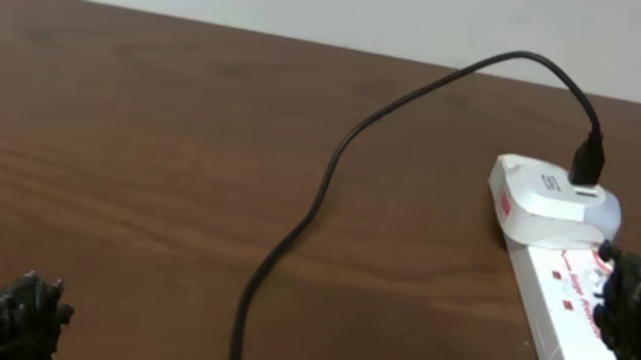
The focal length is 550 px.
Input: How big is the gap between the gripper tips and the socket at (x=564, y=283)?
[1] 456 mm
[2] 253 mm
[3] 1475 mm
[4] 820 mm
Output: [2]
